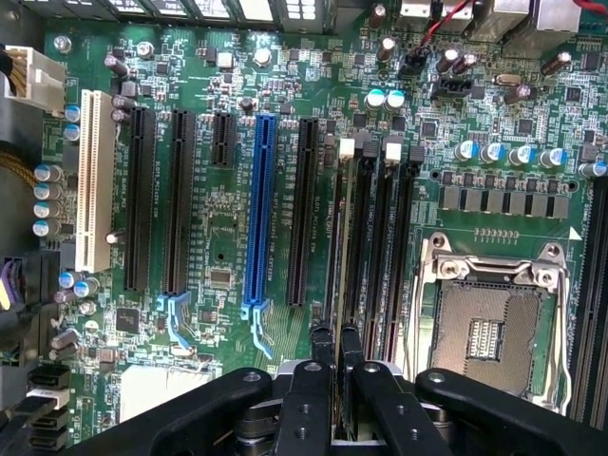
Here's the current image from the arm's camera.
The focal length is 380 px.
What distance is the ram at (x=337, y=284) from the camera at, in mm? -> 185 mm
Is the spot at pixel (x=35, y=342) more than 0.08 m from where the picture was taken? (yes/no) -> yes
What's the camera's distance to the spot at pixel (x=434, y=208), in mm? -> 183 mm
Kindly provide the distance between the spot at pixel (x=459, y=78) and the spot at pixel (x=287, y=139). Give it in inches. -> 3.4 in
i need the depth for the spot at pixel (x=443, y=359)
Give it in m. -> 0.185 m
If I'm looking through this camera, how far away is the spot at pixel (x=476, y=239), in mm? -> 182 mm
